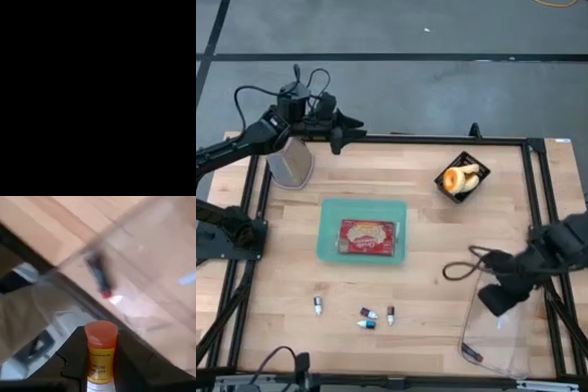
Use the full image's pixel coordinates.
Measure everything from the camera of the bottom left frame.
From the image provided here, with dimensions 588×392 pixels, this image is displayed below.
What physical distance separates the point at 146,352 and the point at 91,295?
25.9 centimetres

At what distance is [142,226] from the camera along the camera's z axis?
0.824 feet

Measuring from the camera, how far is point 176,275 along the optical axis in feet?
0.864

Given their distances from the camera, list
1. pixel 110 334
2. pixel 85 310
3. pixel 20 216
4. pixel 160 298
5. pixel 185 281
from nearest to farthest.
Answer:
pixel 110 334 → pixel 185 281 → pixel 160 298 → pixel 20 216 → pixel 85 310

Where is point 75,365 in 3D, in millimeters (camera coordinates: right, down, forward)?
(-7, 22, 65)

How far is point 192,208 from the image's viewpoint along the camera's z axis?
0.728 feet

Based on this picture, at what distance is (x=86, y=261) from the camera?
1.008 ft

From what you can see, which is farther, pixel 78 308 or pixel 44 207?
pixel 78 308

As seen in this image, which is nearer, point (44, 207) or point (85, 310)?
point (44, 207)

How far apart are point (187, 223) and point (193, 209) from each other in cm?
1.5

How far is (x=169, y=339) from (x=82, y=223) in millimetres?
203

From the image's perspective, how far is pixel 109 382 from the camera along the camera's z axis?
0.309 feet

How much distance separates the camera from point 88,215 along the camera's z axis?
10.68 inches

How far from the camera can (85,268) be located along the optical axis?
31.4 centimetres

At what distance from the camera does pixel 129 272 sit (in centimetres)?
28.8

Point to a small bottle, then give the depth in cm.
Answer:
(99,361), 9.0 cm

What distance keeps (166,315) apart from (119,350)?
22.7 centimetres

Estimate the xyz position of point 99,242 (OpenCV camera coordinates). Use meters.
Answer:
(0.002, -0.067, 0.284)
